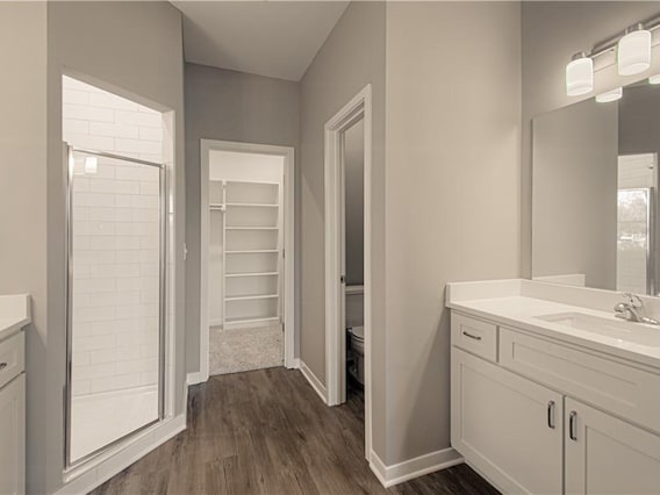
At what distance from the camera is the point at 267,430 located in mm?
2252

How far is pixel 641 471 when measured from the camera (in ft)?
3.38

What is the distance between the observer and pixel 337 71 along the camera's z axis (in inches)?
92.7

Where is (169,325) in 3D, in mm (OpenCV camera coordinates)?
(-1064, 521, 2298)

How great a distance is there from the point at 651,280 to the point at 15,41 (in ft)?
9.85

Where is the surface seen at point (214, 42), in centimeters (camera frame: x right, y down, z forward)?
(-90, -160, 268)

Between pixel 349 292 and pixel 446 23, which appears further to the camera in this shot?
pixel 349 292

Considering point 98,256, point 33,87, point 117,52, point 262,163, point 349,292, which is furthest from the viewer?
point 262,163

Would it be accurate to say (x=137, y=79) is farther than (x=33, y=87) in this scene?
Yes

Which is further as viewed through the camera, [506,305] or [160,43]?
[160,43]

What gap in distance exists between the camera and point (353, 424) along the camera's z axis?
2286 mm

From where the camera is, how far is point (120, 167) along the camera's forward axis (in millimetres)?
2233

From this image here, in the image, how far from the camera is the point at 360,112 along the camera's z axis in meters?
2.15

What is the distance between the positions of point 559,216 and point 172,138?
8.03 feet

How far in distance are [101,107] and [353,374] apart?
288 cm

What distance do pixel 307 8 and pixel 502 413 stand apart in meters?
2.63

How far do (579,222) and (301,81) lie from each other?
8.62 feet

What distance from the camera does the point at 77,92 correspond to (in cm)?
253

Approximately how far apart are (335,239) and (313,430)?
132 cm

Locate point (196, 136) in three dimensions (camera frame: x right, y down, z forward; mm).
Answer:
(-1143, -958, 2978)

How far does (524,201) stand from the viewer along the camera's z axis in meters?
2.02

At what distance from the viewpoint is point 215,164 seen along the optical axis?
4.82 metres

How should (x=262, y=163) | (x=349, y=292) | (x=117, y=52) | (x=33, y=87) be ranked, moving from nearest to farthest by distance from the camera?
(x=33, y=87) → (x=117, y=52) → (x=349, y=292) → (x=262, y=163)
